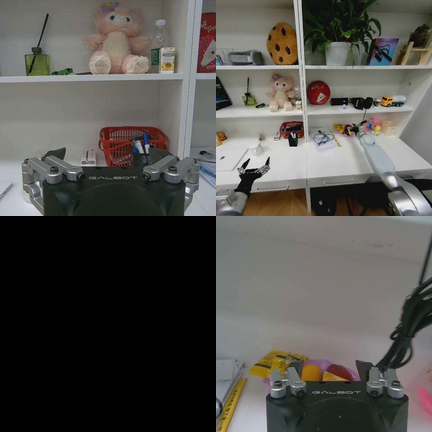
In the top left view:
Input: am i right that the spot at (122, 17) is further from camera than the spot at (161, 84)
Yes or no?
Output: no
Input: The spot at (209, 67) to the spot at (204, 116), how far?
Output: roughly 9.0 in
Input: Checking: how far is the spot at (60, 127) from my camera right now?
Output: Maybe 31.5 in.
